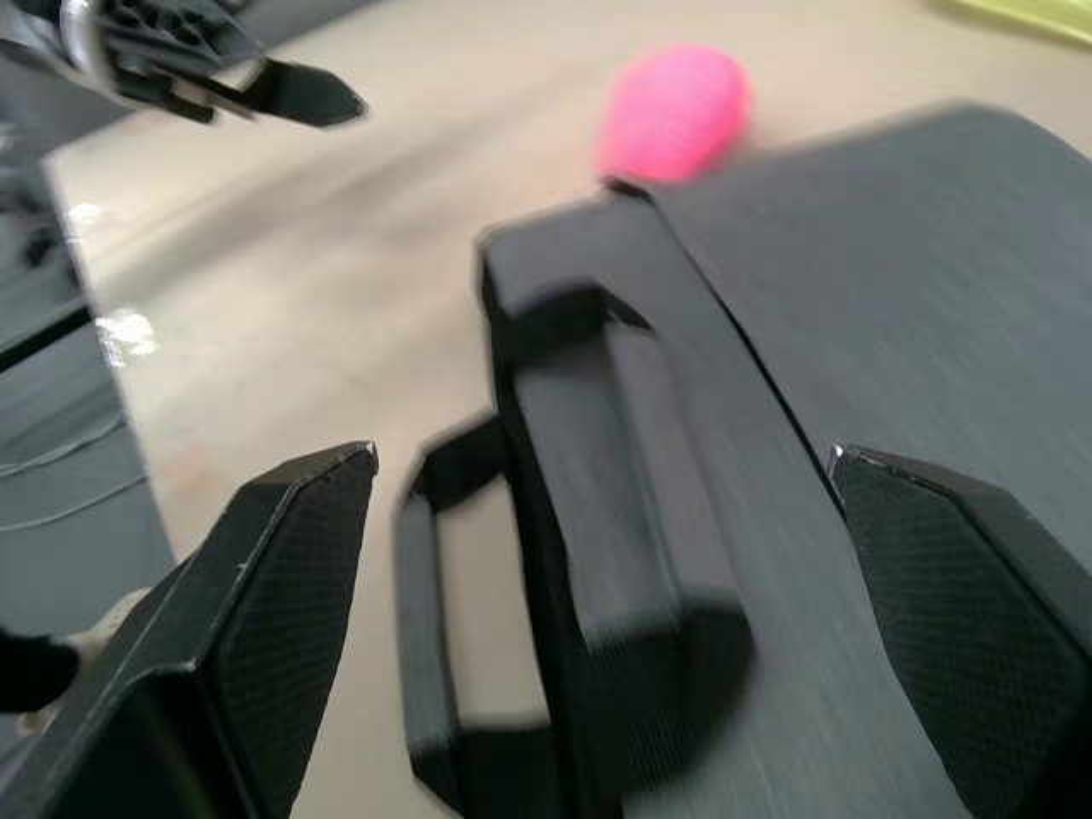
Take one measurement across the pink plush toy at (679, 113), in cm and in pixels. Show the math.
Real size ~ 8.0 cm
Endpoints: (604, 113), (749, 113)
Size in pixels = 749 - 604 = 145 px
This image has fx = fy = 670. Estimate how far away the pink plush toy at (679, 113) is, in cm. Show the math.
Depth = focal length * real size / size in pixels = 670 * 8.0 / 145 = 37.0 cm
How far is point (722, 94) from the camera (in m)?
0.344
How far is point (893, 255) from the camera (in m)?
0.242
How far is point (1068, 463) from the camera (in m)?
0.177
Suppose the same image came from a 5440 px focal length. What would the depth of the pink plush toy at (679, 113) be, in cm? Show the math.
Depth = focal length * real size / size in pixels = 5440 * 8.0 / 145 = 300.1 cm
